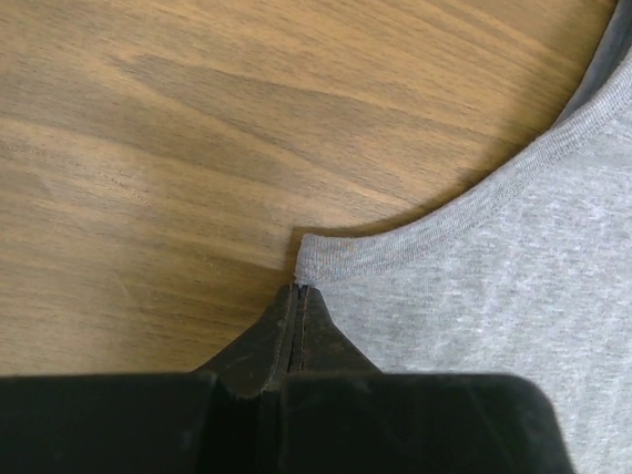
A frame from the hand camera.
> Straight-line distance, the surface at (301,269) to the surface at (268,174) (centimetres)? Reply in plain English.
About 3.5 cm apart.
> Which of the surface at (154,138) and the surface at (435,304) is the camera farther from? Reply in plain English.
The surface at (435,304) lies farther out.
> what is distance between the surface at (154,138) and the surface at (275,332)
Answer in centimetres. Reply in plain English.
Looks like 7.5 cm.
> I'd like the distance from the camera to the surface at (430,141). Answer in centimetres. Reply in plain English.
16.0 cm.
